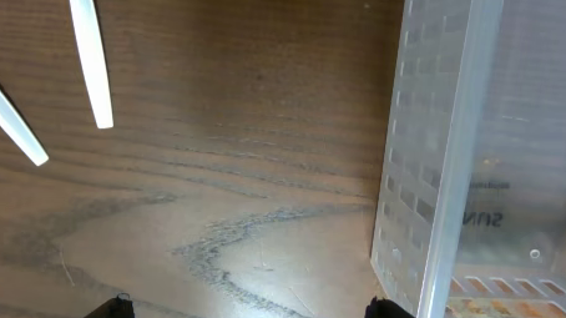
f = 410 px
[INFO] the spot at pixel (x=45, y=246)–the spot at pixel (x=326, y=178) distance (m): 0.153
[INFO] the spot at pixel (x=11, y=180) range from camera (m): 0.195
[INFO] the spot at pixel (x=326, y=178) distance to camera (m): 0.213
